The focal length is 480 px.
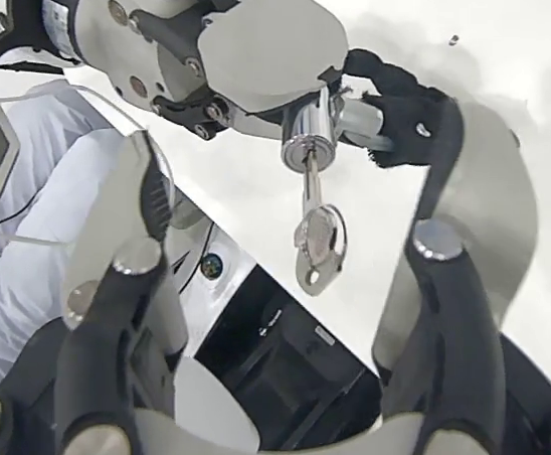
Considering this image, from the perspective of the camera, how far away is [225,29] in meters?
0.165

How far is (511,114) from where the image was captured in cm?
36.4

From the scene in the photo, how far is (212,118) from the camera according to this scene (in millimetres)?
210

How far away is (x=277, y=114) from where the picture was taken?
187 mm

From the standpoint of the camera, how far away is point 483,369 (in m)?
0.075

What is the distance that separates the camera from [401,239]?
0.437 metres

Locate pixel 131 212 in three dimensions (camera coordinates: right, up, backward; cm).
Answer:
(-3.1, 0.3, -10.5)

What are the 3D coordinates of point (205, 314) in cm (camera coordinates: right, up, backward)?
(-12.5, -14.8, -89.9)

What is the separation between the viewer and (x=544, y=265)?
0.378 m

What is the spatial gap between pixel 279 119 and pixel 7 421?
0.449ft

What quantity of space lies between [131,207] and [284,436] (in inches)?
34.00

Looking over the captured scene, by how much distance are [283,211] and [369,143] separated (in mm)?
314

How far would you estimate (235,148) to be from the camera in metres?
0.514

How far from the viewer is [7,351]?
848 mm

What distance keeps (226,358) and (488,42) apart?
74.8 centimetres

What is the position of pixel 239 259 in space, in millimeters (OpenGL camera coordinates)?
(-63, -50, -847)

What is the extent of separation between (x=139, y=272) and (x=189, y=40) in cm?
11.3
